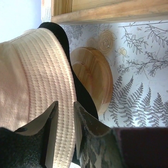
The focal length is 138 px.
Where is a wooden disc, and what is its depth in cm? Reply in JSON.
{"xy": [93, 80], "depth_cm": 25.7}
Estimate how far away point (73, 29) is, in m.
0.336
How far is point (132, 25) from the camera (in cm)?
19.7
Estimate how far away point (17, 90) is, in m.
0.161
